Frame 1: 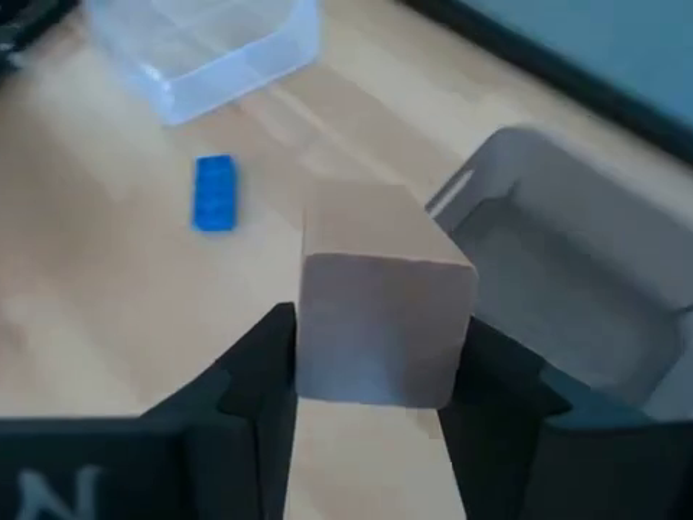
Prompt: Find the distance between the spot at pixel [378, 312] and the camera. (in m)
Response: 0.082 m.

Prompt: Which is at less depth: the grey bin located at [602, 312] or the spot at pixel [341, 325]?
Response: The spot at pixel [341, 325].

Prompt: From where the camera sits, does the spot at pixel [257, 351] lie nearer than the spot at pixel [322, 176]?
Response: Yes.

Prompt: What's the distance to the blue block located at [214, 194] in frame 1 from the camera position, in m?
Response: 0.387 m.

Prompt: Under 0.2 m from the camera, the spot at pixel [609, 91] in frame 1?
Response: No.

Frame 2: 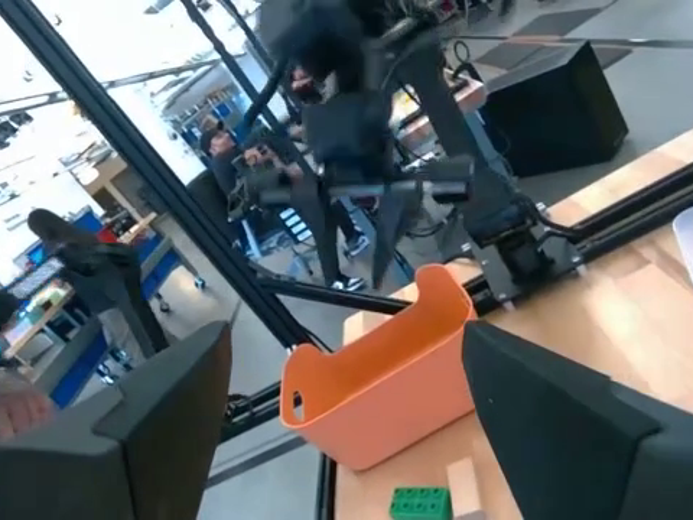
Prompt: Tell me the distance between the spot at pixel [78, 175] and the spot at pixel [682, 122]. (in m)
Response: 4.561 m.

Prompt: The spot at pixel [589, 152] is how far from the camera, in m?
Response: 2.401 m.

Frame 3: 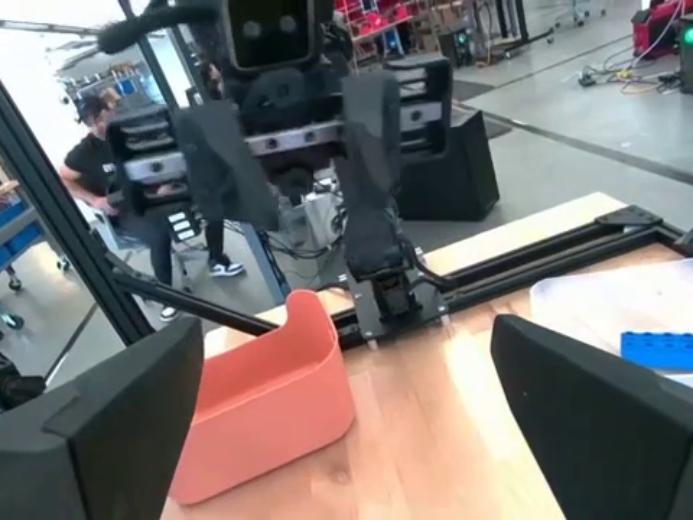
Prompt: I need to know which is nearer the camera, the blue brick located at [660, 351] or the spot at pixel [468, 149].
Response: The blue brick located at [660, 351].

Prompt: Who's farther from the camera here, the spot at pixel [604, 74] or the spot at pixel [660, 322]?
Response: The spot at pixel [604, 74].

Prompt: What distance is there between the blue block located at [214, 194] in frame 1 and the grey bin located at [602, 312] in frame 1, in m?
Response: 0.312 m.

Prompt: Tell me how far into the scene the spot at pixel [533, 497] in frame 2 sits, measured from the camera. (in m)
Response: 0.082 m.

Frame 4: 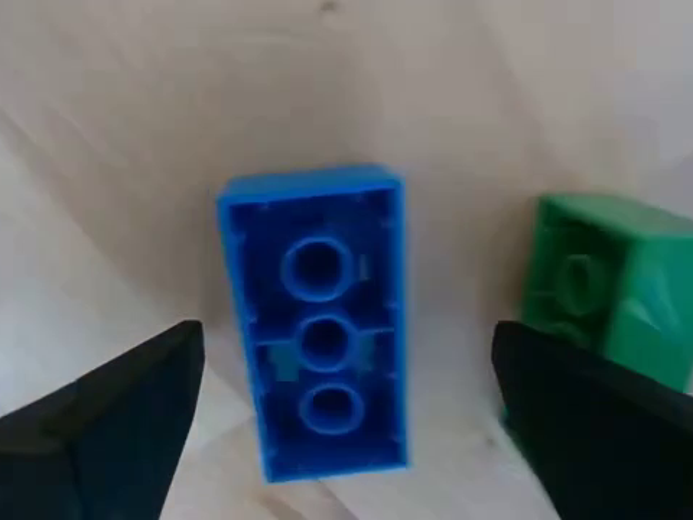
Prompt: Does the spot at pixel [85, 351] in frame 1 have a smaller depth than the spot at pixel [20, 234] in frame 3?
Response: Yes.

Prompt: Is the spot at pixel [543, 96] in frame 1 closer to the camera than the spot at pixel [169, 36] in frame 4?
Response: No.

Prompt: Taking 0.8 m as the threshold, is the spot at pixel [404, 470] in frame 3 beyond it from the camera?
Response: No.

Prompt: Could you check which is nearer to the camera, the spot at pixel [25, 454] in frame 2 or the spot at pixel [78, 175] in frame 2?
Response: The spot at pixel [25, 454] in frame 2.

